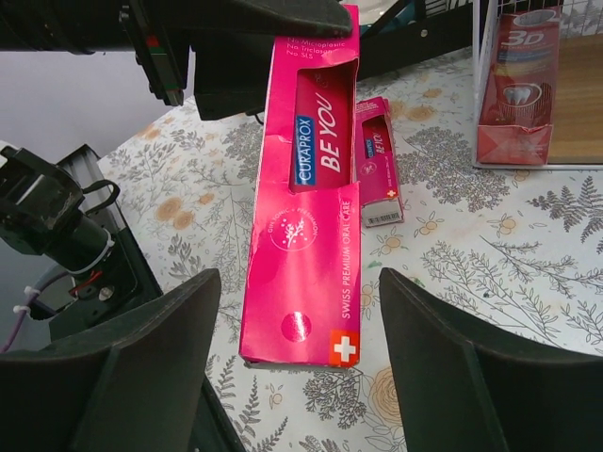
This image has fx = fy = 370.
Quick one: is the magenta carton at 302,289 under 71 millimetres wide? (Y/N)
Y

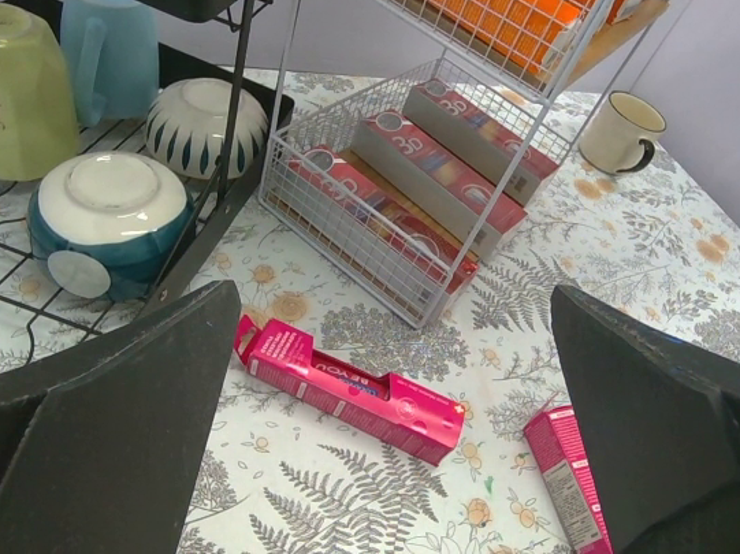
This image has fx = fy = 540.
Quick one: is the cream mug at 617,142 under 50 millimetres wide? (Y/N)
N

